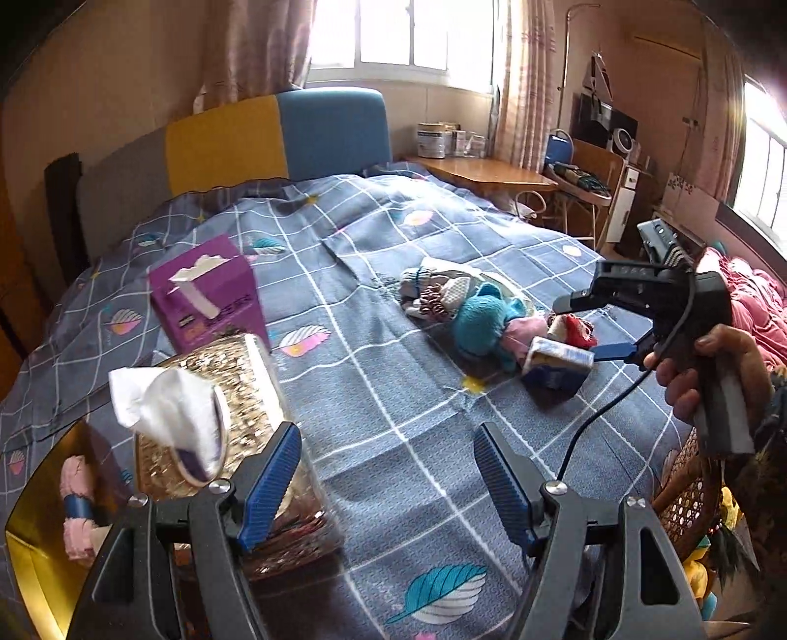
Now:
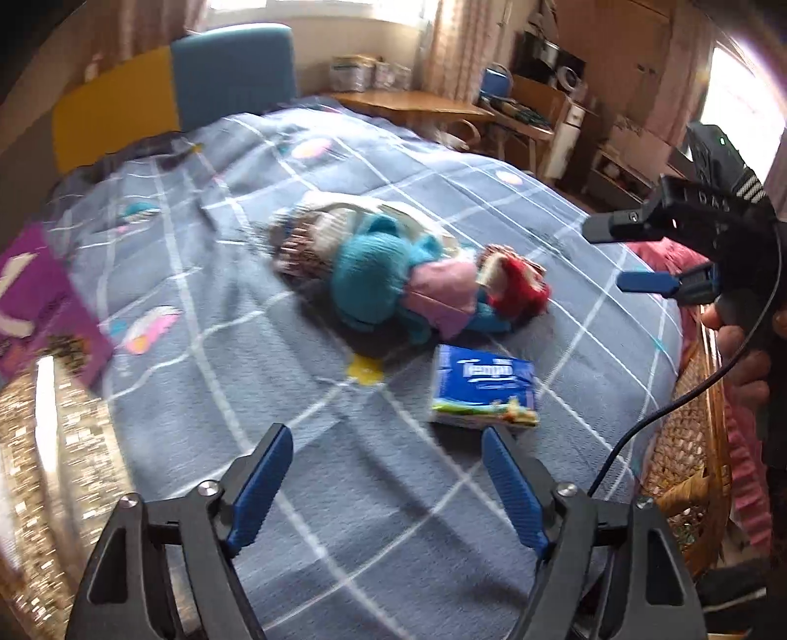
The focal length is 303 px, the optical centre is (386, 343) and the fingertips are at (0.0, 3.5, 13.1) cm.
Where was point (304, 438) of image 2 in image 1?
[434, 422]
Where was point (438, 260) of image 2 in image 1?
[523, 316]
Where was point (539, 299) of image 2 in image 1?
[588, 346]
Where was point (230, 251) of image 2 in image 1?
[368, 294]
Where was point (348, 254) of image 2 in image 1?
[468, 307]
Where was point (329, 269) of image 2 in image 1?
[451, 316]
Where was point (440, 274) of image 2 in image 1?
[524, 325]
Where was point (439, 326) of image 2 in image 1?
[522, 360]
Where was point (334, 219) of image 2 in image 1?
[457, 283]
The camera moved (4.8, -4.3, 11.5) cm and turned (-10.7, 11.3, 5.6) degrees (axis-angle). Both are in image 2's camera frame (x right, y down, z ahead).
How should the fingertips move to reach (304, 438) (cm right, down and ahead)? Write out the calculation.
Match in image 1: (434, 422)
Lens distortion: small
With the camera's turn undone = (434, 422) rotated by (10.7, -11.3, -5.6) degrees = (378, 361)
Shift in y = 361 - 438 = -77 px
Pixels from centre = 361 - 343 = 18 px
Depth = (focal length · move down - pixels from centre · move ahead) / shift = (303 · (-4.3) - 18 · 11.5) / (-77) = (-1302.9 - 207) / (-77) = -1509.9 / (-77) = 19.6 cm
Right of the camera ≈ -5.6 cm
Down from the camera ≈ 6.6 cm
Offset = (right, down, depth) - fingertips = (-5.6, 6.6, 19.6) - (0.0, 3.5, 13.1) = (-5.6, 3.1, 6.5) cm
If I closed now, would that point be between the fingertips? no
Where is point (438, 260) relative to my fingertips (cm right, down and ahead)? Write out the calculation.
Match in image 1: (523, 316)
Lens distortion: too large to triangulate
Depth by eye ≈ 23.8 cm
Right of the camera ≈ 4.2 cm
Down from the camera ≈ -6.8 cm
Offset = (right, down, depth) - fingertips = (4.2, -6.8, 23.8) - (0.0, 3.5, 13.1) = (4.2, -10.3, 10.7) cm
If I closed now, would that point be between the fingertips? no
